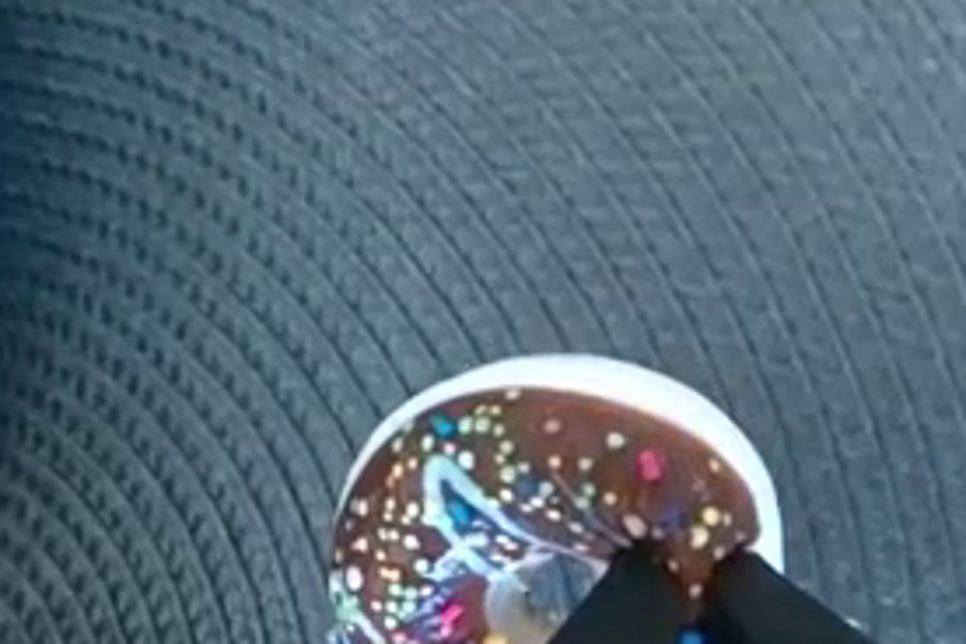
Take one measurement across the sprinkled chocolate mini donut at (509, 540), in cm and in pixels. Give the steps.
True size: about 4.4 cm
Edge pixels: (335, 629), (714, 412)
Apparent size = sqrt((714 - 335)^2 + (629 - 412)^2) = 437 px
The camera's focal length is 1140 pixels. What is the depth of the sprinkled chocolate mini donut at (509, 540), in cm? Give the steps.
Distance from the camera = focal length * true size / apparent size = 1140 * 4.4 / 437 = 11.5 cm
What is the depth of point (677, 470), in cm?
10.6
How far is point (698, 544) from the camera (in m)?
0.106
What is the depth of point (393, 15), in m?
0.154
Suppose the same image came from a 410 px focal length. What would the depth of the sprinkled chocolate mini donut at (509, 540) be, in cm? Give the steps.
Distance from the camera = focal length * true size / apparent size = 410 * 4.4 / 437 = 4.1 cm
